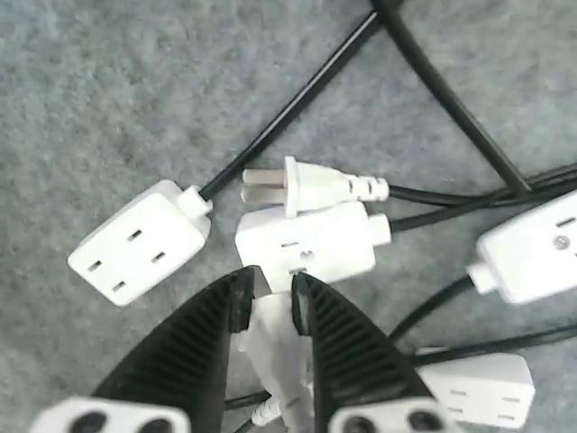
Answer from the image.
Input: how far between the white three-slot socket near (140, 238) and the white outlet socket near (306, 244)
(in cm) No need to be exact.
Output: 6 cm.
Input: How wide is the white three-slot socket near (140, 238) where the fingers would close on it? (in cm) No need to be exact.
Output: 3 cm.
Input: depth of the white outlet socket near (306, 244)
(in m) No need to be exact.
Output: 0.15 m.
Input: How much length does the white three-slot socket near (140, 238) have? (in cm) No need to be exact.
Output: 5 cm.
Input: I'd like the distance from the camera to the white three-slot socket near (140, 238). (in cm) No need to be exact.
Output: 15 cm.
